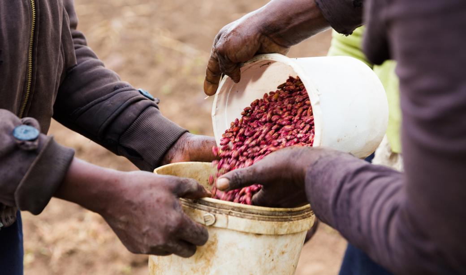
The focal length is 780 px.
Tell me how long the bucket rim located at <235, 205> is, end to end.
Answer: around 0.191m
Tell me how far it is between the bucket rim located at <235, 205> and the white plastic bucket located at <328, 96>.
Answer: around 0.185m
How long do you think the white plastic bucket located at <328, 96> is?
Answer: around 0.220m
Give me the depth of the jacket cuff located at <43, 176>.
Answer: around 0.857m
